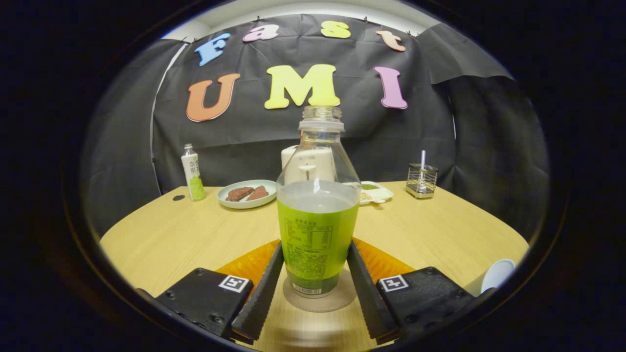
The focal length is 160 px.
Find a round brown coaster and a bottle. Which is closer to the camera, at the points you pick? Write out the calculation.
Round brown coaster: at (342, 295), depth ≈ 12.3 cm
Bottle: at (318, 184), depth ≈ 8.8 cm
Comparison: 8.8 < 12.3
Closer: bottle
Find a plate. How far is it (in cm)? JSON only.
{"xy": [242, 204], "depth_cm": 34.0}
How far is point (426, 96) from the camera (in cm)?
60.5
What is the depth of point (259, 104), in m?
0.578
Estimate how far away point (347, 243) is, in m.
0.102
